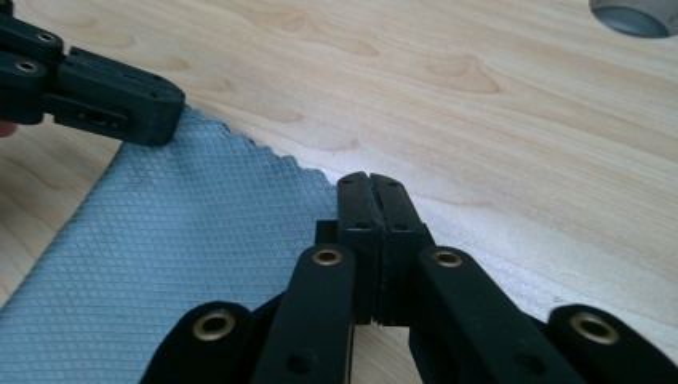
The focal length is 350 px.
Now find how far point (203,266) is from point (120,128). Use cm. About 6.1 centimeters.
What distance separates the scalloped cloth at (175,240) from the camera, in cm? About 14.3 centimeters.
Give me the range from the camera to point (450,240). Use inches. About 5.6 inches.
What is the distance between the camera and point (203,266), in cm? About 13.8 centimeters.
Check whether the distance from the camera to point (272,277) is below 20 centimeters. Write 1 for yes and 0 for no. 1
